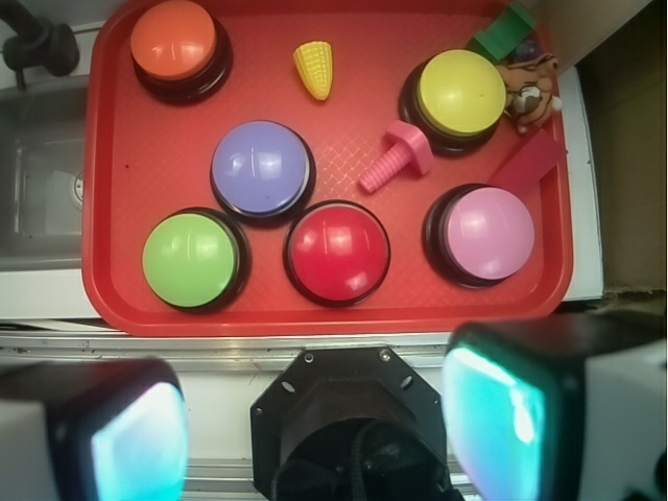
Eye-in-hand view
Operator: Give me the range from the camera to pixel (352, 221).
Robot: I'd say 26.7 centimetres.
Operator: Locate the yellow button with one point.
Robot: (460, 92)
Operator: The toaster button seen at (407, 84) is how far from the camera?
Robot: I can't see the toaster button here.
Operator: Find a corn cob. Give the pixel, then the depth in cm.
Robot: (314, 69), 27.6 centimetres
